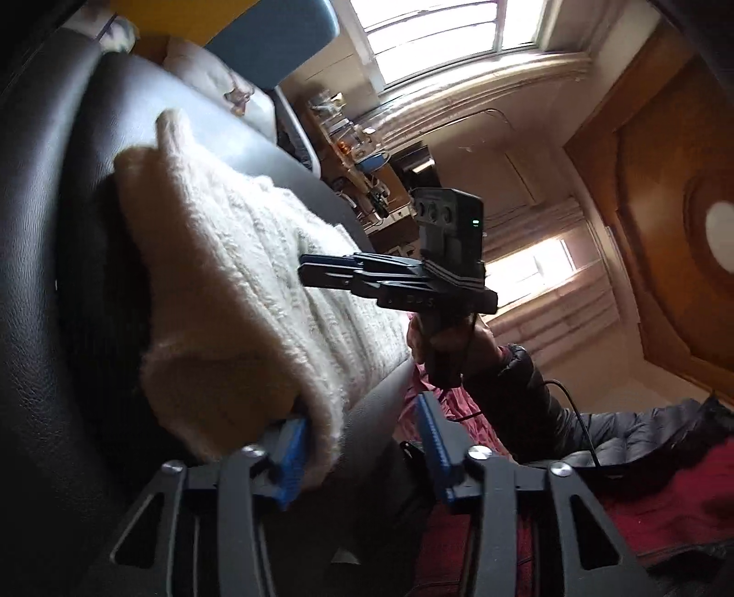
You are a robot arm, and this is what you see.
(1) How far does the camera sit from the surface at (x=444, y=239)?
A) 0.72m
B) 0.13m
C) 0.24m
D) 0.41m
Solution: C)
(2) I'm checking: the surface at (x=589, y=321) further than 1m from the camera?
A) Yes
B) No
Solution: A)
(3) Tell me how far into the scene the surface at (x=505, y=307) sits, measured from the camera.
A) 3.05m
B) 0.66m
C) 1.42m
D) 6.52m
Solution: A)
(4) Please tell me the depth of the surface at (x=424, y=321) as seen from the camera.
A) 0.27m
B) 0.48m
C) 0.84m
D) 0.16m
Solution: A)
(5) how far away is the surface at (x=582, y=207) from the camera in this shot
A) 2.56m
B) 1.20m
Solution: A)
